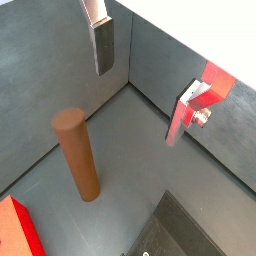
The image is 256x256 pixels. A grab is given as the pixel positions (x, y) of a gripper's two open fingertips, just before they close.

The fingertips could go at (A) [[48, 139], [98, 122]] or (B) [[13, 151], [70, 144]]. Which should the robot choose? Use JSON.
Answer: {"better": "A", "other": "finger_hits_object"}

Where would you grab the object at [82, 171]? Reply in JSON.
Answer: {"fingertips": [[52, 154], [97, 128]]}

